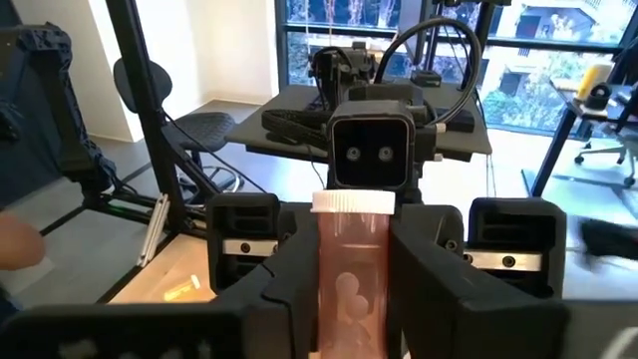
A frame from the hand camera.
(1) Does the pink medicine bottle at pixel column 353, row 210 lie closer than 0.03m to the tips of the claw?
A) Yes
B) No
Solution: A)
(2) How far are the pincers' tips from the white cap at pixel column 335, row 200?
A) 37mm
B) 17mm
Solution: B)
